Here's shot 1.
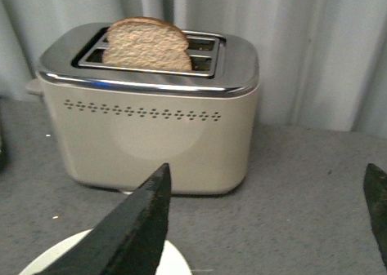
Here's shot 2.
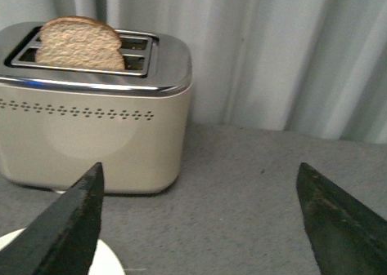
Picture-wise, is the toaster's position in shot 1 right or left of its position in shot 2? Right
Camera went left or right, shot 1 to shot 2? Right
